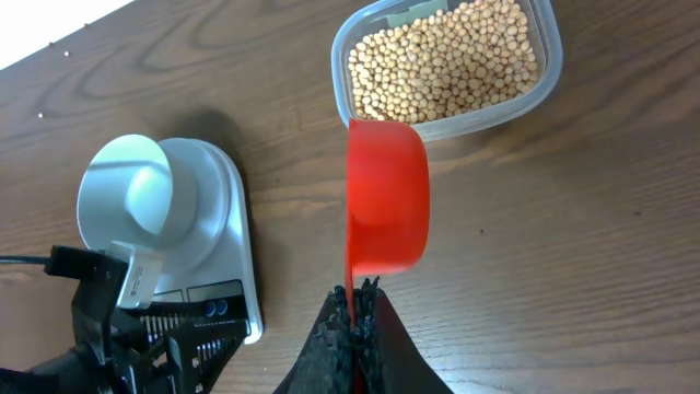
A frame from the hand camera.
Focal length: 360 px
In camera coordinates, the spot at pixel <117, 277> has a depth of 23.8 cm.
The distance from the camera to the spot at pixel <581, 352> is 26.2 cm.
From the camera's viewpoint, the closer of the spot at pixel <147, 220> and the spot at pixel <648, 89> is the spot at pixel <648, 89>.
